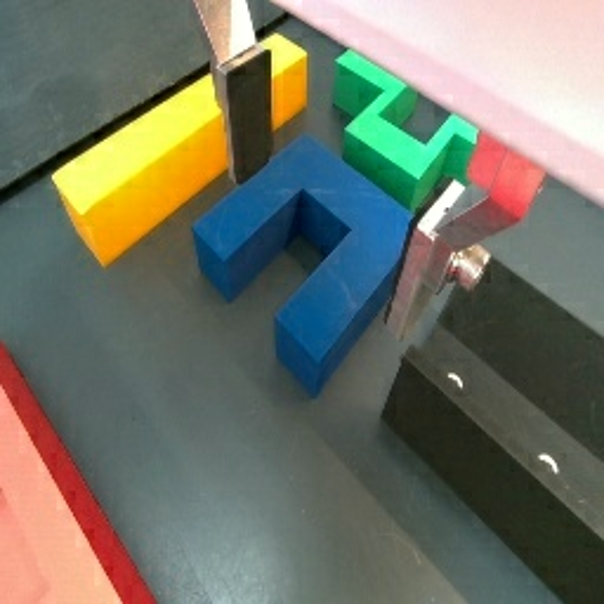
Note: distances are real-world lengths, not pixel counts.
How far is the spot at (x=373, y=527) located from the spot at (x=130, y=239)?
19.8 cm
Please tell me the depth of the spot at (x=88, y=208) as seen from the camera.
Estimated at 21.3 cm.
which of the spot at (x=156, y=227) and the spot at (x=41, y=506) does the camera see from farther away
The more distant is the spot at (x=156, y=227).
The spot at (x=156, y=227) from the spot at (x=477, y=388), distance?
Close to 21.7 cm.
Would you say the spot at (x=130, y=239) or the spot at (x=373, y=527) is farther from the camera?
It's the spot at (x=130, y=239).
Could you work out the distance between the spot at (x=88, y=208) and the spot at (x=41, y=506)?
I get 13.4 cm.
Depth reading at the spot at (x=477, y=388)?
Its depth is about 20.0 cm.
